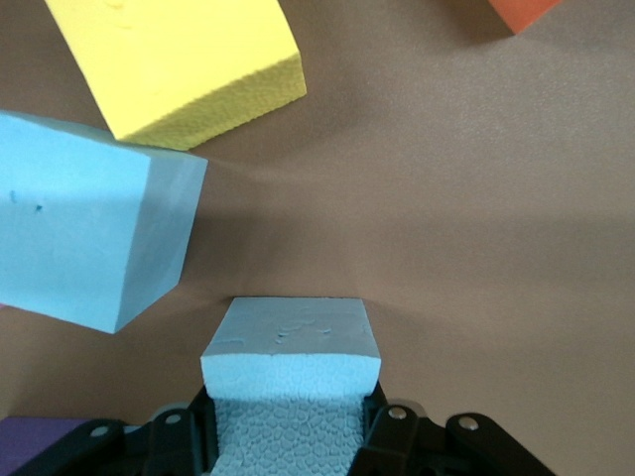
Prompt: Using depth, how far is the yellow cube at pixel (174,56) from the bumpy light blue foam cube at pixel (292,346) (inches)?
Response: About 3.8 inches.

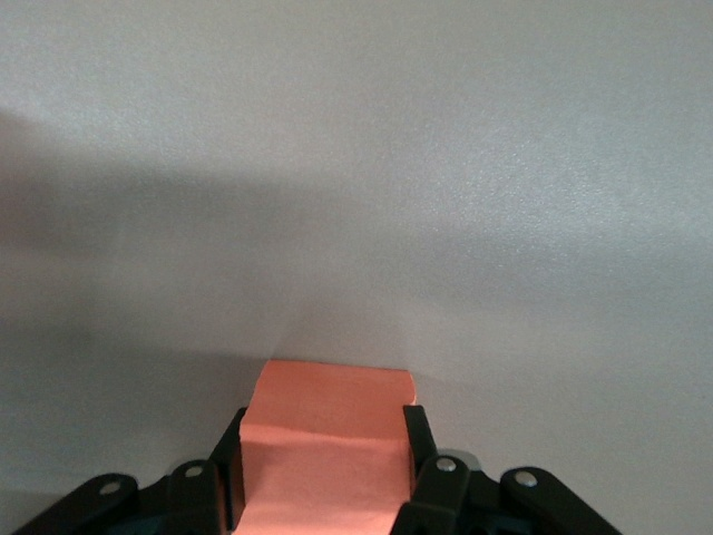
Prompt: Using depth, how far is the small orange foam cube at pixel (325,446) from the spot at pixel (519,370) (inches)?
Response: About 3.9 inches.

